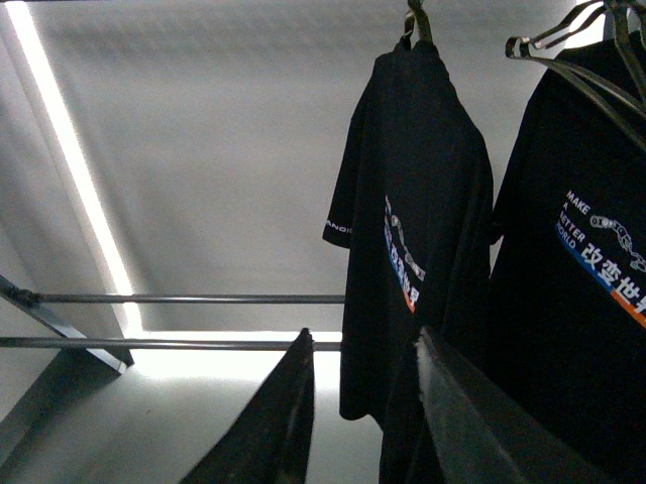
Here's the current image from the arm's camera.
**Question:** Next, the distance between the point at (530,57) and the point at (524,121). In centimetres, please. Roughly is fine. Tell me briefly.
**Answer:** approx 10 cm

**Question:** camera to the point at (530,57) distance pls
In centimetres, please. Roughly is fine. Tell me briefly.
**Answer:** 55 cm or so.

**Question:** What depth would a depth sensor at the camera report for the point at (611,226)? In centimetres, please. Roughly is fine. Tell me briefly.
**Answer:** Maybe 54 cm.

**Question:** 100 cm: is the point at (524,121) farther than that from the camera? (Y/N)
**Answer:** N

**Question:** Ranking the point at (36,107) and the point at (479,173) by distance from the camera, which comes out farther? Tell me briefly.
**Answer:** The point at (36,107) is farther.

**Question:** How distant is the point at (479,173) from the point at (611,226)? In centimetres, please. Roughly is fine. Tell me briefly.
**Answer:** 40 cm

**Question:** From the camera, how far is the point at (33,310)? In centimetres, please. Roughly is fine. Tell me briefly.
**Answer:** The point at (33,310) sits about 120 cm away.

**Question:** Along the viewing direction, how far away is the point at (81,155)? In centimetres, please. Roughly is fine. Tell me briefly.
**Answer:** Its depth is about 129 cm.

